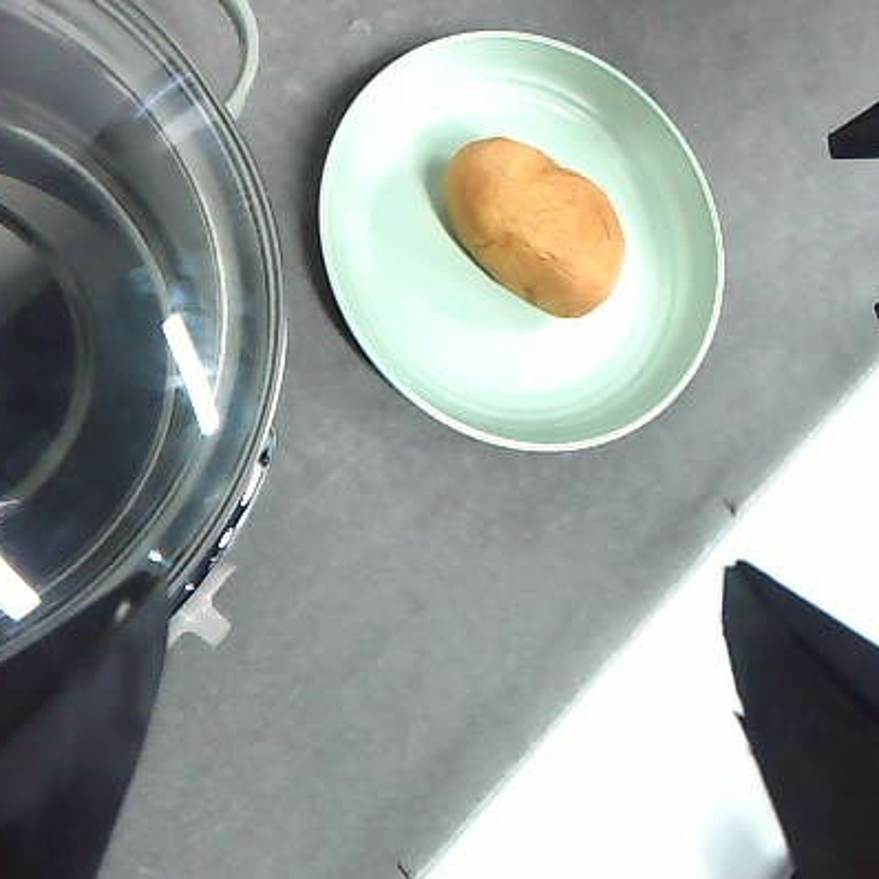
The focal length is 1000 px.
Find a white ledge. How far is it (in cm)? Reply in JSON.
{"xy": [827, 577], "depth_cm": 50.5}
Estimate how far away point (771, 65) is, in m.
0.571
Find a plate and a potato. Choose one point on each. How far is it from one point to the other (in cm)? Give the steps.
Plate: at (411, 297), depth ~ 46.5 cm
Potato: at (537, 221), depth ~ 44.1 cm
Difference in the image plane ~ 6.5 cm
Depth difference = 46.5 - 44.1 = 2.4 cm
Distance = sqrt(difference in the image plane**2 + depth difference**2) = sqrt(6.5**2 + 2.4**2) = 6.9 cm
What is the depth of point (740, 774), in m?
0.466
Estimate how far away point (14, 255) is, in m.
0.370
